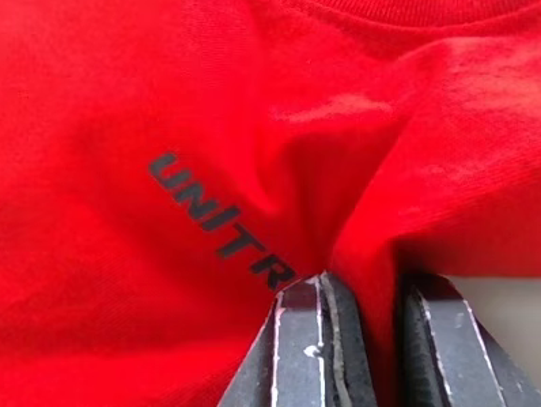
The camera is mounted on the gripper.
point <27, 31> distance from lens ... 14 cm
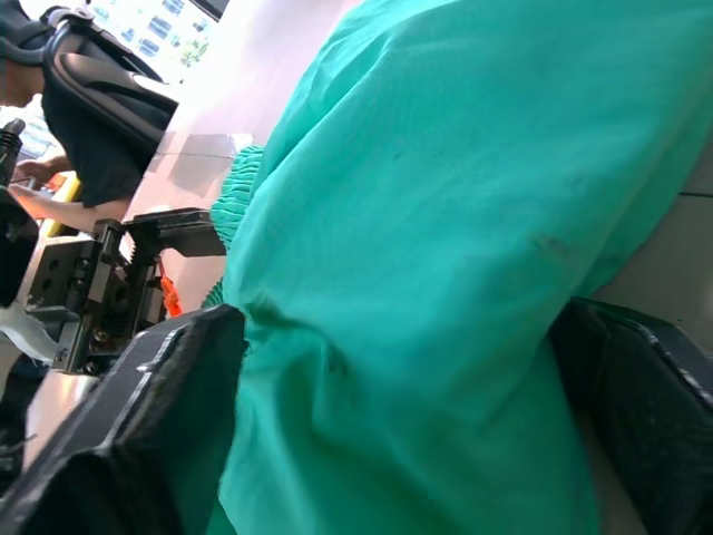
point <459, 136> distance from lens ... 9 cm
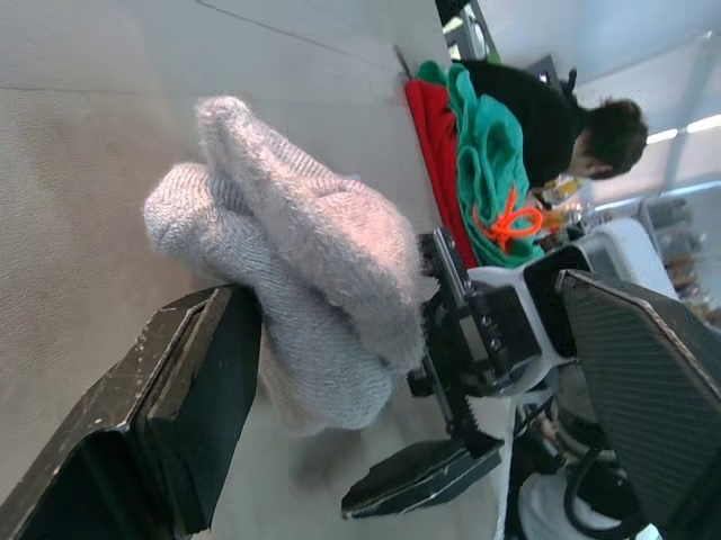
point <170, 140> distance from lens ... 14 cm
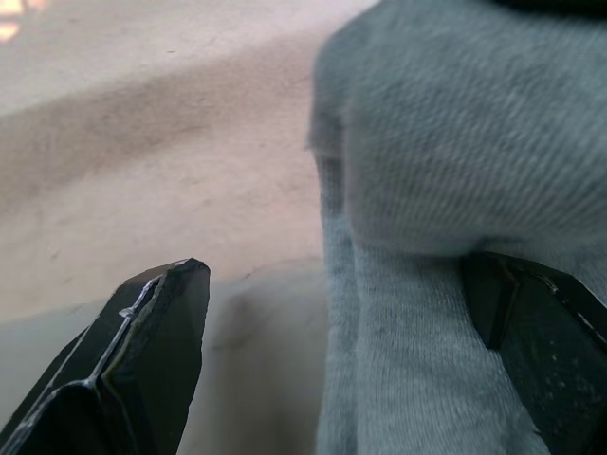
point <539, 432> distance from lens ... 7 cm
